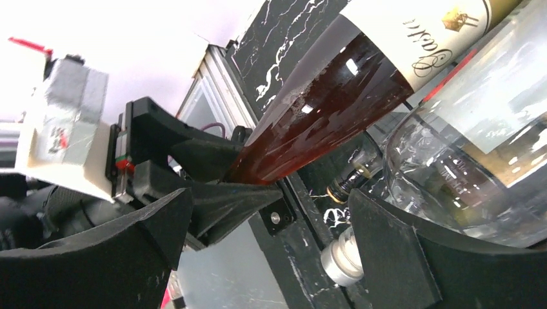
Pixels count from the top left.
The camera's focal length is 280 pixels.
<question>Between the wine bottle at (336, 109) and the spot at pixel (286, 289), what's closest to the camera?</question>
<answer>The wine bottle at (336, 109) is nearer the lens.</answer>
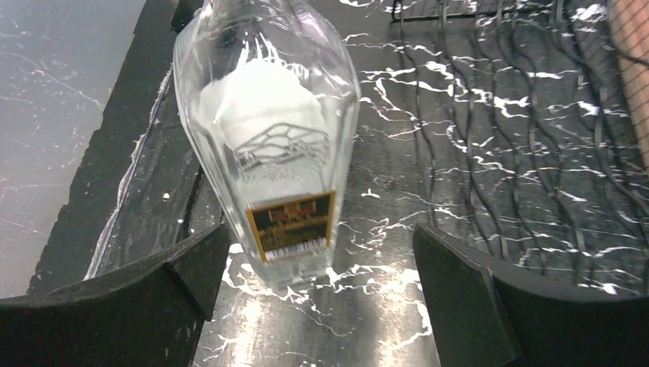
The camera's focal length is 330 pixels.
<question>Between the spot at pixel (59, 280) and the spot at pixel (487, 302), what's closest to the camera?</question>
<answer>The spot at pixel (487, 302) is nearer the lens.</answer>
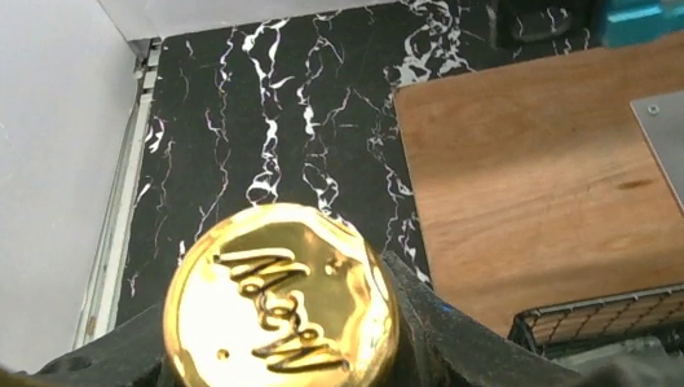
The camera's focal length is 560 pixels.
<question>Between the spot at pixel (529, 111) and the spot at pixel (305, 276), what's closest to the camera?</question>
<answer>The spot at pixel (305, 276) is nearer the lens.</answer>
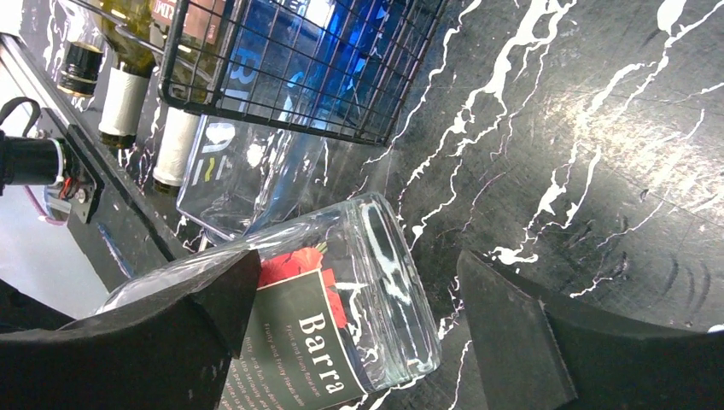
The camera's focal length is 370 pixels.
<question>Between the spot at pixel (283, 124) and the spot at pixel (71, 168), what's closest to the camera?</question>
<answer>The spot at pixel (283, 124) is nearer the lens.</answer>
